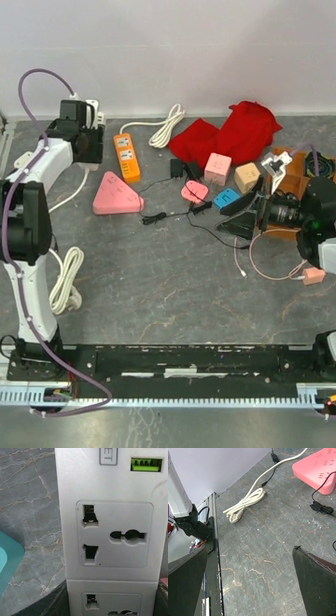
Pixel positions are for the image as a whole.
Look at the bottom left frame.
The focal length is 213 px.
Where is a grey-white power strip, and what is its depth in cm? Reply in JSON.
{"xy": [115, 533], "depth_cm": 10.1}
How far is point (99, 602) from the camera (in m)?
0.116
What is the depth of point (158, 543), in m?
0.101
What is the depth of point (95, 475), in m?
0.087
